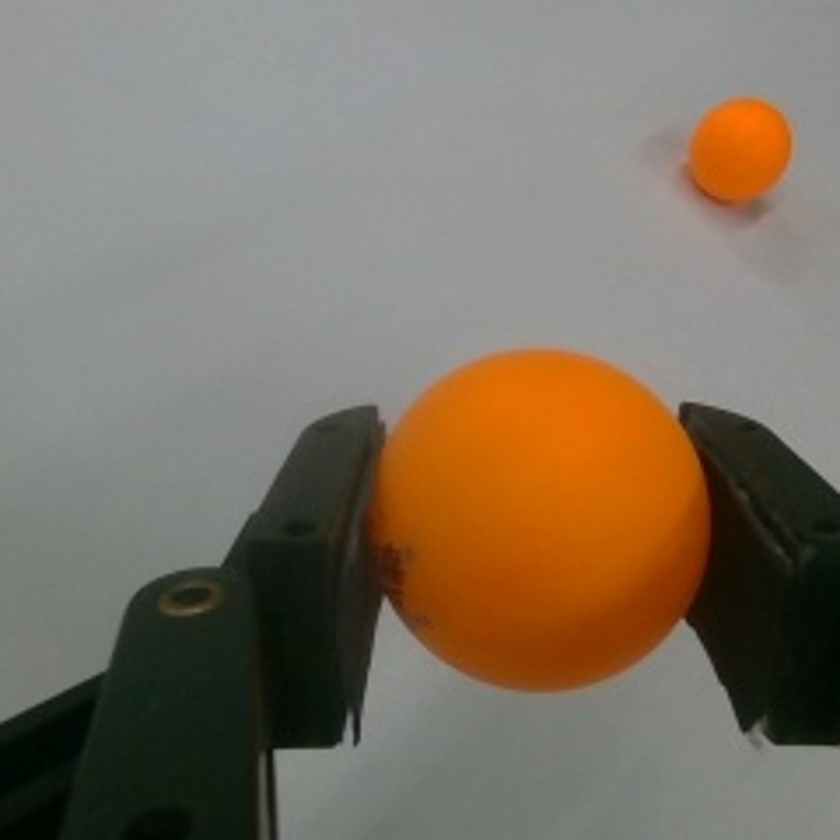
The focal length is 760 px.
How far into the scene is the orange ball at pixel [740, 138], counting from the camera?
Roughly 29.6 centimeters.
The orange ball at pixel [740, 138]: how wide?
About 3.7 centimeters, judging by the image.
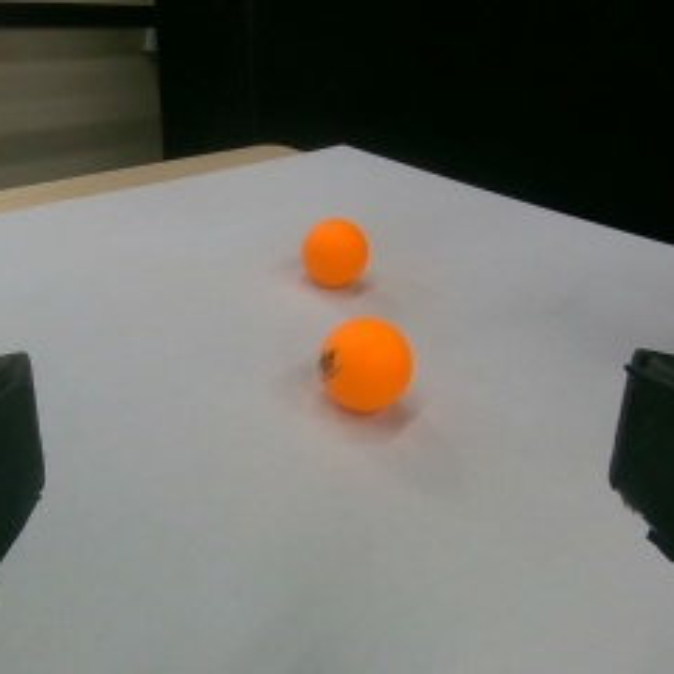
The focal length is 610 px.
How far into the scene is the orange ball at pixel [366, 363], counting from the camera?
Roughly 24.7 centimeters.
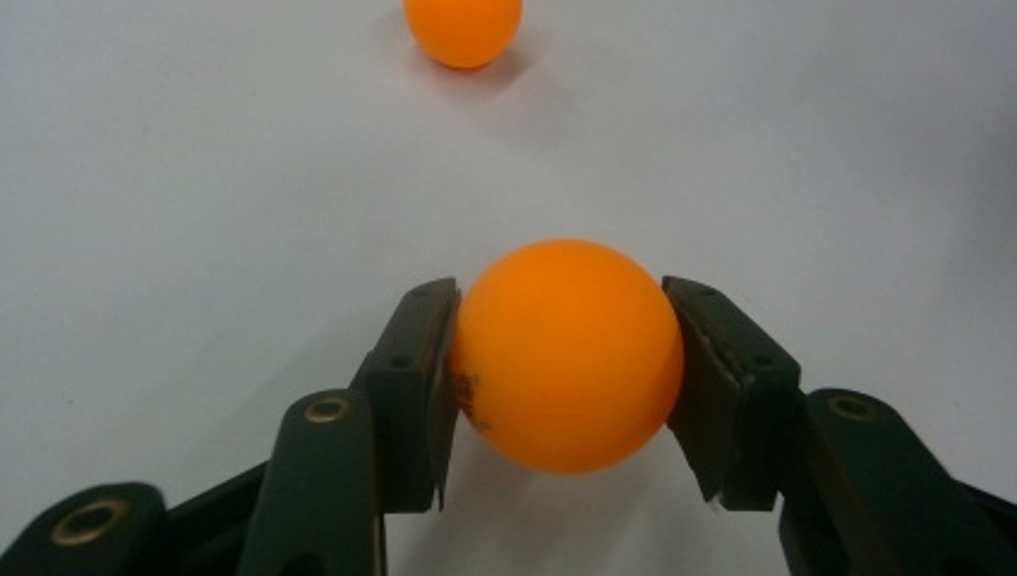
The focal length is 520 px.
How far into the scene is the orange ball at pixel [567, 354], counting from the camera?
Roughly 6.7 centimeters.
